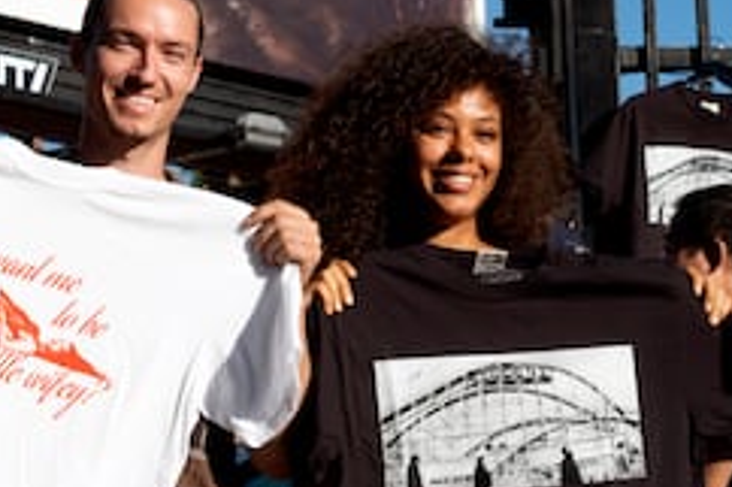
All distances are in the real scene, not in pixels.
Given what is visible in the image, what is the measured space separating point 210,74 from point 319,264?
1340 centimetres

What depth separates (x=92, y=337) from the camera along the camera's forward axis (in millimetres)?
3590

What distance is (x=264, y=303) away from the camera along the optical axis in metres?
3.62

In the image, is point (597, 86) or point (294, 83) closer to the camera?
point (597, 86)

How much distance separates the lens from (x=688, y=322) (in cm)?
382

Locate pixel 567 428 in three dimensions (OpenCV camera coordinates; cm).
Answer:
(33, 30, 368)

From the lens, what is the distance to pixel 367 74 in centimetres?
415

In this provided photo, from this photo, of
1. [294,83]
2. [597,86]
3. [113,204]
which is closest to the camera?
[113,204]

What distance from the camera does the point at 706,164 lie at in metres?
7.97

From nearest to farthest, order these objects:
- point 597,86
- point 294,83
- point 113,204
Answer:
point 113,204, point 597,86, point 294,83

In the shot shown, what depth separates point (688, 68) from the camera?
8567 millimetres

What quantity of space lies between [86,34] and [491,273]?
80 cm

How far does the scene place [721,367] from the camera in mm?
3927

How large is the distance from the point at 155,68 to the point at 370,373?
622 millimetres

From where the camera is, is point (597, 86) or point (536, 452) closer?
point (536, 452)

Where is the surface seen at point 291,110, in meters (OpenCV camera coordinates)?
(-0.61, -1.09, 18.11)

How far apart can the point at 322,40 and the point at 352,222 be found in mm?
14170

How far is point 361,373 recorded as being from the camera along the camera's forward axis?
369 cm

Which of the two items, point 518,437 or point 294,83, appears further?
point 294,83

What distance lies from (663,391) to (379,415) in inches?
19.2

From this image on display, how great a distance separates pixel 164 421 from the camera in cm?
355

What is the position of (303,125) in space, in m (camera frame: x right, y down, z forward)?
(-0.12, -0.23, 4.24)

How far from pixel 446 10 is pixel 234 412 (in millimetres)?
16375
